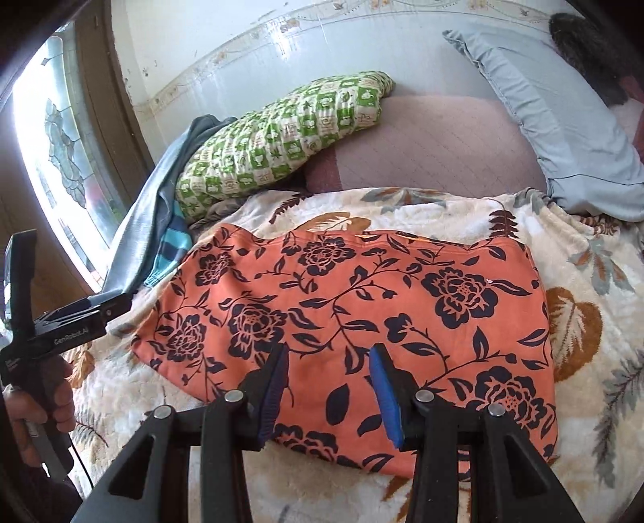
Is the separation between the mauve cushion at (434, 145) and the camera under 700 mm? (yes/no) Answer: yes
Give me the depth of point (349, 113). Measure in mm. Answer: 374 mm
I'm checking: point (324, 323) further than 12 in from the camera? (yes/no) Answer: no
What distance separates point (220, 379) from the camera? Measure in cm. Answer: 20.3 cm
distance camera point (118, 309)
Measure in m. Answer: 0.167 m
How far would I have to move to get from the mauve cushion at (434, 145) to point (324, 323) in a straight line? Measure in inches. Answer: 16.3 in
